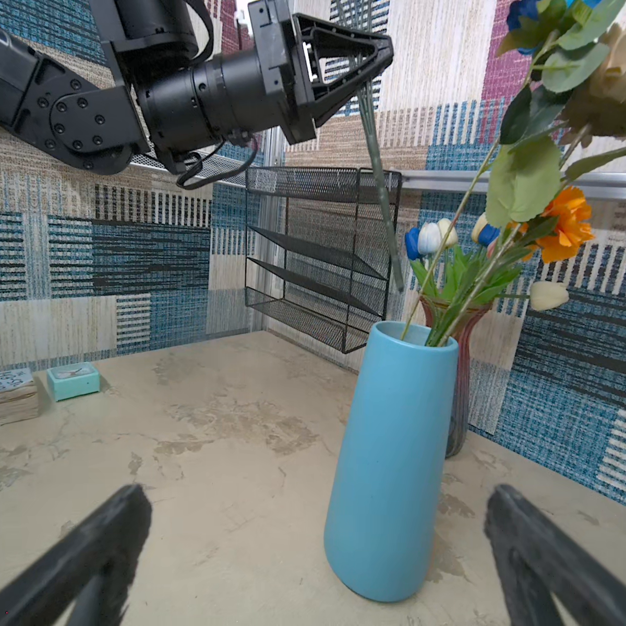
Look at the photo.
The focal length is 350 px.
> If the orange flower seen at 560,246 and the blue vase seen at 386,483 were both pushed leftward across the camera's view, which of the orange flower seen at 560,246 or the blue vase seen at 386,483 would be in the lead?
the blue vase
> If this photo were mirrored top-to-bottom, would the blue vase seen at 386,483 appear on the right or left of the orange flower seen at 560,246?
left
